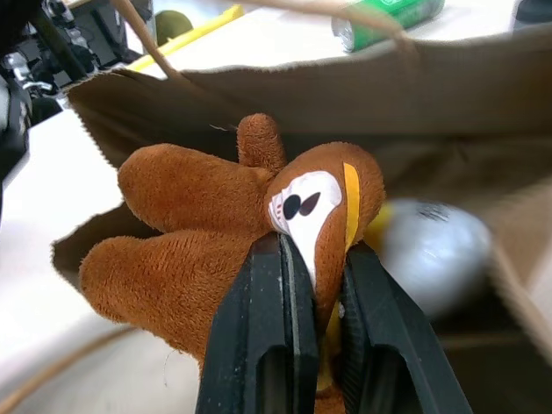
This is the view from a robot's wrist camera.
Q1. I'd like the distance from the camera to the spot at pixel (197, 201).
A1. 11.4cm.

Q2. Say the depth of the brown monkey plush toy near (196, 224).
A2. 11.5cm.

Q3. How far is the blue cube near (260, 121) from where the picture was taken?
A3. I can't answer that: there isn't a blue cube in the photo.

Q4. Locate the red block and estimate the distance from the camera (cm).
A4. I can't spot any red block.

